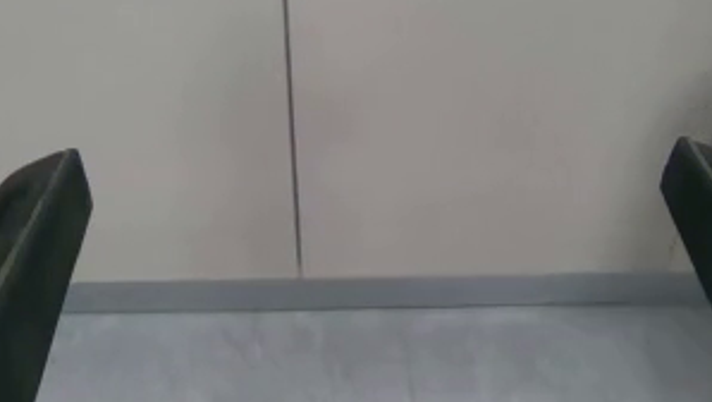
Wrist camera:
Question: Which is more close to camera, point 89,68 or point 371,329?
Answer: Point 89,68 is nearer the lens.

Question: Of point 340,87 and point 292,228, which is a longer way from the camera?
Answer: Looks like point 292,228.

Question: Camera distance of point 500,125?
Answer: Around 78.6cm.

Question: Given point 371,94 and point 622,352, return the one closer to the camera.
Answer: Closer: point 371,94

